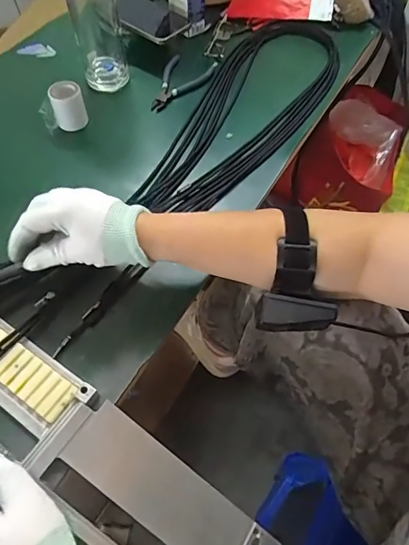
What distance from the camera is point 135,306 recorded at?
428 millimetres

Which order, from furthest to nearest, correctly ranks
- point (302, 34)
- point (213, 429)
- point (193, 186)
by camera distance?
point (213, 429), point (302, 34), point (193, 186)

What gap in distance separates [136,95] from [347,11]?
40.0cm

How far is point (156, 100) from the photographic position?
0.580 metres

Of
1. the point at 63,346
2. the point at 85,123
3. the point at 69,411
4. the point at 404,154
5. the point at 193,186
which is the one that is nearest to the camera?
the point at 69,411

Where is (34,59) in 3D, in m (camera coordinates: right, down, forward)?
(-0.281, -0.353, 0.663)

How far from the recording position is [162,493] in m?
0.358

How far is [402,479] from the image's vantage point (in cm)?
42.3

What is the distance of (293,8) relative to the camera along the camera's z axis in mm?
672

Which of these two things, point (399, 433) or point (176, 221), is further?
point (399, 433)

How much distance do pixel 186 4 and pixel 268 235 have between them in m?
0.489

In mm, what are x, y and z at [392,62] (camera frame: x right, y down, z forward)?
(370, -415, 774)

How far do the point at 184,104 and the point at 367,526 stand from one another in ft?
1.895

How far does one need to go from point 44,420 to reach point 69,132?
1.249 ft

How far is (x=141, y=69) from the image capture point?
0.623m

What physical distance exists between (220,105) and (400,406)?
49.0cm

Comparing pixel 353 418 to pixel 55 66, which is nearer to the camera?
pixel 353 418

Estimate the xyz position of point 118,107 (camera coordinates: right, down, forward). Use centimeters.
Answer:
(-13.1, -25.2, 61.2)

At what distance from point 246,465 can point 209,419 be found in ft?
0.441

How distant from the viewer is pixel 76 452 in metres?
0.347

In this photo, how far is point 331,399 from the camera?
43.3cm

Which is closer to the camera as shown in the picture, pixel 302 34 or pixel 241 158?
pixel 241 158

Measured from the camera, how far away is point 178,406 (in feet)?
3.357
